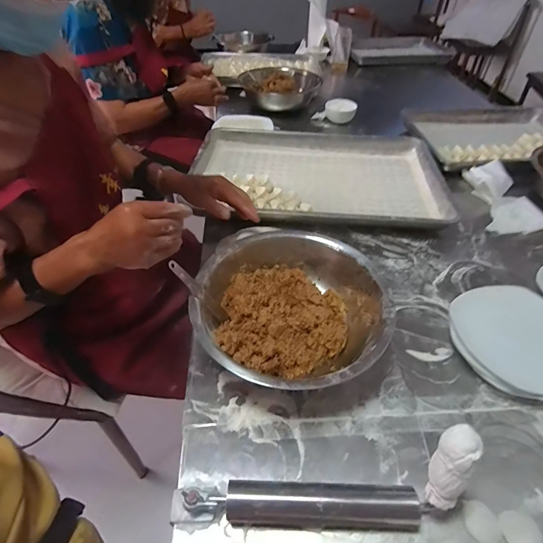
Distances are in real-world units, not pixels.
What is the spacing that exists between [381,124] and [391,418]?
917 mm

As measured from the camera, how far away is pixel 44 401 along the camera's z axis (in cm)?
62.5

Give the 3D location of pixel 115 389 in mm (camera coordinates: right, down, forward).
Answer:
(-270, 205, 618)

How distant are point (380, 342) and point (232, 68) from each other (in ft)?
4.673

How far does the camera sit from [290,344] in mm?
510

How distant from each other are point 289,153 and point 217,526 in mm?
846

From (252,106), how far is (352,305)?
98.2cm

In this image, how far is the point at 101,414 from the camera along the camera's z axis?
2.114ft

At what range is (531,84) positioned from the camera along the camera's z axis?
6.637 ft

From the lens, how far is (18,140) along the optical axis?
1.407 feet

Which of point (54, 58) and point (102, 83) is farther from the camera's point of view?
point (102, 83)

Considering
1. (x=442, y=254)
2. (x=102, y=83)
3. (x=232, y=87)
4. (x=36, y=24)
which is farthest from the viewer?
(x=232, y=87)

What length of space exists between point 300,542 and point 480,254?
23.15 inches

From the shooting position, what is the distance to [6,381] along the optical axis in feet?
2.093

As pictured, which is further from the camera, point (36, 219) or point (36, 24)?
point (36, 219)

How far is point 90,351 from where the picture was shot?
0.574 meters

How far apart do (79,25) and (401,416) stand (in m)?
1.139

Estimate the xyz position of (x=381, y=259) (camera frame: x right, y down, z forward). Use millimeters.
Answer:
(211, -23, 683)

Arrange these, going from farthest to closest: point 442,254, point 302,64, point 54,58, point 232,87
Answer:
point 302,64, point 232,87, point 442,254, point 54,58

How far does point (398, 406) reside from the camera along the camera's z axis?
1.582ft

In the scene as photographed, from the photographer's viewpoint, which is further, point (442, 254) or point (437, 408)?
point (442, 254)

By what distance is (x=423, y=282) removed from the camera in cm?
64.4

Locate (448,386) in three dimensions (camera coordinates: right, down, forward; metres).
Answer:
(0.249, 0.161, 0.504)
